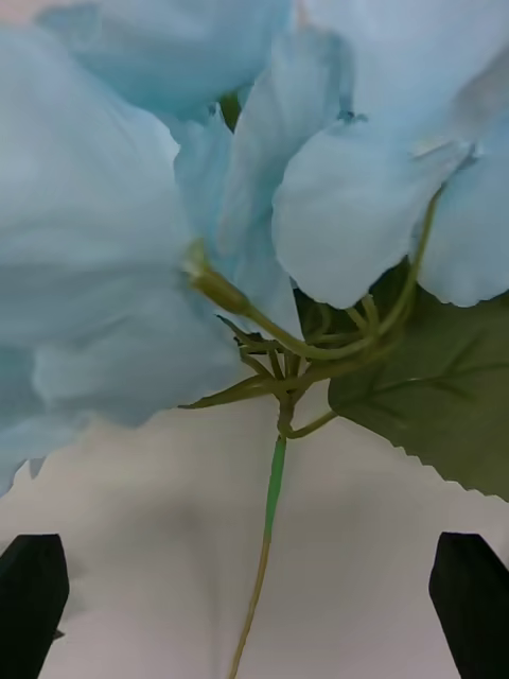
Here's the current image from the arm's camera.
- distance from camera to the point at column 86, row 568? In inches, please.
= 6.8
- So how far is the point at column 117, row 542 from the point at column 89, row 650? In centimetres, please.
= 6.3
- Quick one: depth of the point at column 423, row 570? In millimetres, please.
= 204
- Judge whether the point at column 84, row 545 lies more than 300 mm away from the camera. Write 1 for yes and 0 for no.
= 0
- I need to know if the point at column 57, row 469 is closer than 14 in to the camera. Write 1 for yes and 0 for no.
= 1
